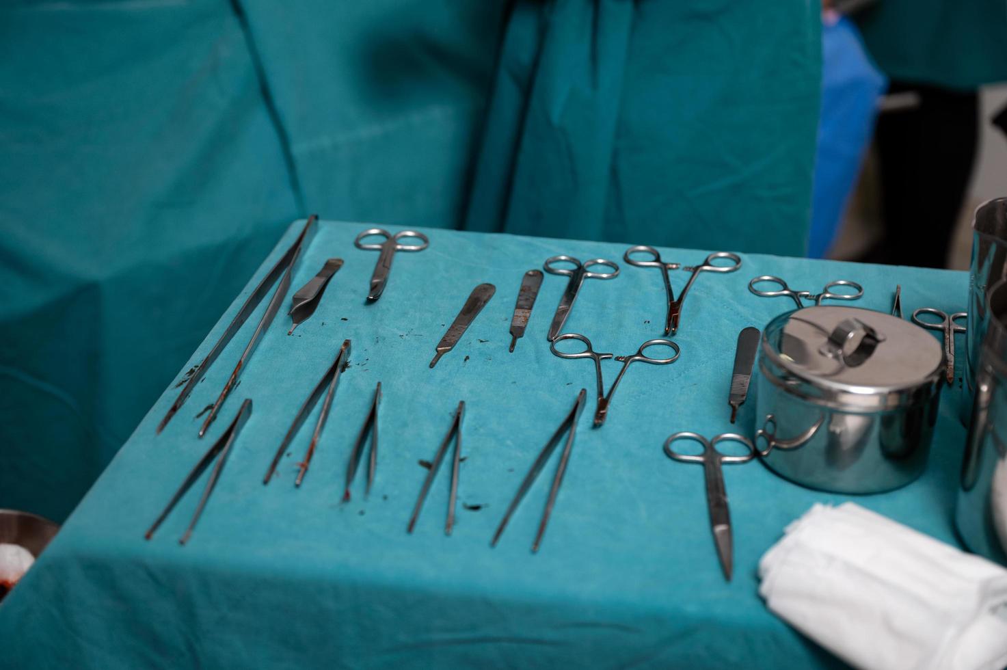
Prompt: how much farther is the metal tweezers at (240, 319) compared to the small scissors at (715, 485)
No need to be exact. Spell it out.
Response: Twenty-one centimetres

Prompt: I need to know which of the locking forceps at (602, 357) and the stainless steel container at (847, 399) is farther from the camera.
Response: The locking forceps

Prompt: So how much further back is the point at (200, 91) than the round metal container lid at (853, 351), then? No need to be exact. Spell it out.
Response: Sixty-five centimetres

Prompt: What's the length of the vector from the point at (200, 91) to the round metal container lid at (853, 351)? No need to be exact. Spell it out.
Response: Ninety-four centimetres

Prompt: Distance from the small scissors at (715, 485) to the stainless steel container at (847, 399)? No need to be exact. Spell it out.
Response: Twelve centimetres

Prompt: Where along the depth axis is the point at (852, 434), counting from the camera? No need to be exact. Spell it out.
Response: Ninety-two centimetres

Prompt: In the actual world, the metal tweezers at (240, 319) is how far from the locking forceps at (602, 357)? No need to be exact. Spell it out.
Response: Thirty-two centimetres

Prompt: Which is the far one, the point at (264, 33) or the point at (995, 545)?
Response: The point at (264, 33)

